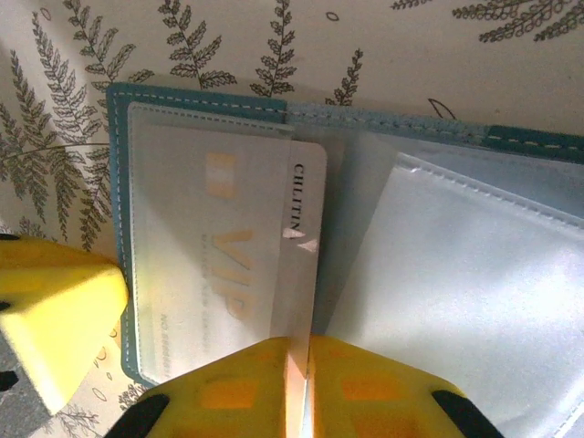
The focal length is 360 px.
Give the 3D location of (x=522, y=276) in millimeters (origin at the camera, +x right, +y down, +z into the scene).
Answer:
(46, 12, 71)

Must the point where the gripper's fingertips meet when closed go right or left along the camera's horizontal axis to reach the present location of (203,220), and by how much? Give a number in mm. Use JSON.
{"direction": "left", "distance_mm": 27}

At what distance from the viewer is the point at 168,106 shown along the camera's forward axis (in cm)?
10.0

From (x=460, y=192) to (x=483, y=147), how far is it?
0.010 metres

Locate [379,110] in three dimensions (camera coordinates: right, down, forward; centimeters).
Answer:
(1.9, -2.4, 8.0)

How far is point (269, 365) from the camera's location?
2.92 inches

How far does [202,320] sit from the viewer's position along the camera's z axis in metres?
0.110

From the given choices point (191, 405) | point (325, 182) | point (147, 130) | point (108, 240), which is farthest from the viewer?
point (108, 240)

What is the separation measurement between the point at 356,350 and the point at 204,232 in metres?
0.052

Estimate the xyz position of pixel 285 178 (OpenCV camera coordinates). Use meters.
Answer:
(-0.002, -0.010, 0.086)

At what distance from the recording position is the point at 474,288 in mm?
75

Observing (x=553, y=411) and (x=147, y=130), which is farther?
(x=147, y=130)

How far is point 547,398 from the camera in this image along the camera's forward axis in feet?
0.242

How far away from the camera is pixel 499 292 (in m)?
0.073

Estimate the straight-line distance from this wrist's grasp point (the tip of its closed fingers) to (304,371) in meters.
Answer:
0.005

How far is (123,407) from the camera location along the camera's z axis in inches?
5.70

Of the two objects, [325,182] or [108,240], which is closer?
[325,182]

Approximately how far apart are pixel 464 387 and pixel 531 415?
14 millimetres

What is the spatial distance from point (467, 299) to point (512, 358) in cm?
1.5

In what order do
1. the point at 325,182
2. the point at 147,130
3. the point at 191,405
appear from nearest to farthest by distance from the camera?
the point at 191,405 < the point at 325,182 < the point at 147,130

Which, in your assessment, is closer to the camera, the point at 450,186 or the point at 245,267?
the point at 450,186

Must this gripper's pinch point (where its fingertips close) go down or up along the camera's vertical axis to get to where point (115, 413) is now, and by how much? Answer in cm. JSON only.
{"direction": "down", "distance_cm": 4.6}

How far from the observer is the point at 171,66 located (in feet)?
0.325

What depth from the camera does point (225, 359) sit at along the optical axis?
7.7 centimetres

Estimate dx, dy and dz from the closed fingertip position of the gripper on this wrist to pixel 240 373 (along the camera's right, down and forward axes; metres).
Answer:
(-0.012, -0.004, -0.022)

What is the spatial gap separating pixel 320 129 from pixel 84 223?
0.096 meters

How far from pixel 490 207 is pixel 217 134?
0.220 feet
